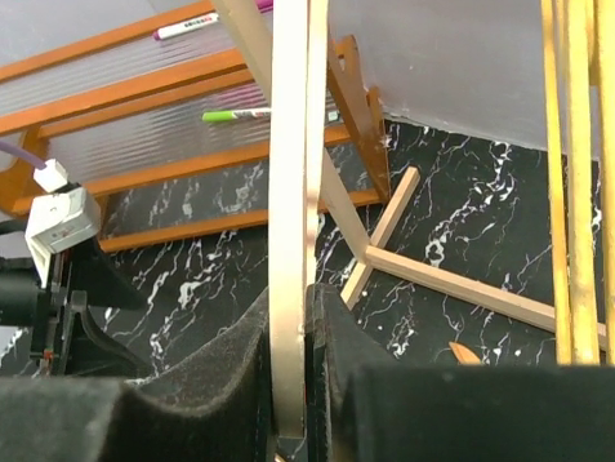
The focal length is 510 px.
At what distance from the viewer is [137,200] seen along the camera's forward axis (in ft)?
2.75

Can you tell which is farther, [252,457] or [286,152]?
[286,152]

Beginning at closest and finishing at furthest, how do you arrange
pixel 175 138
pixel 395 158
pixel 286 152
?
pixel 286 152, pixel 175 138, pixel 395 158

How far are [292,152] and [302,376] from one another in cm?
4.8

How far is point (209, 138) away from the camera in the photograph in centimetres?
62.3

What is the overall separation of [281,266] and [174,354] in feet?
2.04

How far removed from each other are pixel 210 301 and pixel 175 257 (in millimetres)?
101

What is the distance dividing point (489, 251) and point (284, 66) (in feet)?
1.77

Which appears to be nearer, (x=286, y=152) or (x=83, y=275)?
(x=286, y=152)

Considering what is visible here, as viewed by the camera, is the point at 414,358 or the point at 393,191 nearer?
the point at 414,358

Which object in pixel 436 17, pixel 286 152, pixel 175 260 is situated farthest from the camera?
pixel 175 260

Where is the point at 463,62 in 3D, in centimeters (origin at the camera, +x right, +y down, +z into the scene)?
(18.5, -19.9, 59.3)

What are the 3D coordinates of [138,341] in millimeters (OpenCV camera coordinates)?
(-236, 154, 716)

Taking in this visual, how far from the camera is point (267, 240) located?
0.72 m

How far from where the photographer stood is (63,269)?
437 millimetres

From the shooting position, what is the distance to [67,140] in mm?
734

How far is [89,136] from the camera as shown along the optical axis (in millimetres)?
719

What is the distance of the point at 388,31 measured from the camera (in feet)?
2.02

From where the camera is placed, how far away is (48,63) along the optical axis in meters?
0.56

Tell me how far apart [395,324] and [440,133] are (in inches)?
10.90

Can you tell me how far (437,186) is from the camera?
26.05 inches

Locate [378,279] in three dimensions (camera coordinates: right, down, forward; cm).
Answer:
(8.9, 6.0, 63.1)

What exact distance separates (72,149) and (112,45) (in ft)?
0.76
